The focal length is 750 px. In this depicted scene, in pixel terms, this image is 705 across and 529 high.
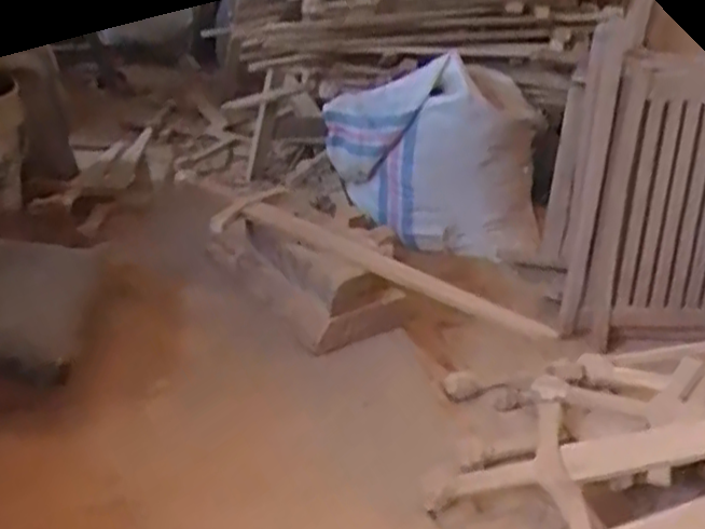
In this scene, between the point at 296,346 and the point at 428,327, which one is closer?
the point at 296,346

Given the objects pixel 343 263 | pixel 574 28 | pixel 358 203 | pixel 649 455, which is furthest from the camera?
pixel 358 203

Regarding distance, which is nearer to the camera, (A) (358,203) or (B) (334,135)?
(B) (334,135)

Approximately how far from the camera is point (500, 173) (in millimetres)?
1889

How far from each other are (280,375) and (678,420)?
2.277 ft

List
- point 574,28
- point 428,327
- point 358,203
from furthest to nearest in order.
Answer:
point 358,203 > point 574,28 > point 428,327

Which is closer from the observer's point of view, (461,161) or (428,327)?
(428,327)

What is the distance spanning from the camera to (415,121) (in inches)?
68.82

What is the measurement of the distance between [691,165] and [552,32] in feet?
1.548

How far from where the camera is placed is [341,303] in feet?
4.719

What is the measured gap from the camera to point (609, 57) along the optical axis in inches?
58.54

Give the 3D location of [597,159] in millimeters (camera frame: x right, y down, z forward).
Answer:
(509, -218, 1552)

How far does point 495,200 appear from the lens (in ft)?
6.337

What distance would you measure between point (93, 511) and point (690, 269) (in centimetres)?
128.7

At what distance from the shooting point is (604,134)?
153.4 cm

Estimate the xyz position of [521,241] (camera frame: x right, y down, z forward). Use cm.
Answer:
(45.1, -6.2, 199.9)

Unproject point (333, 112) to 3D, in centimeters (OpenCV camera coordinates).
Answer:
(-4.5, -35.8, 176.8)

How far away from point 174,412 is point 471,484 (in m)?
0.508

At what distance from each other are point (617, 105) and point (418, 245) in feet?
1.976

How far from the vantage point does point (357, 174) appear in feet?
6.179

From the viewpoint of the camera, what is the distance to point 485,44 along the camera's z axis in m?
1.939

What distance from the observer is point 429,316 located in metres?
1.575

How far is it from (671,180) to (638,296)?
10.15 inches
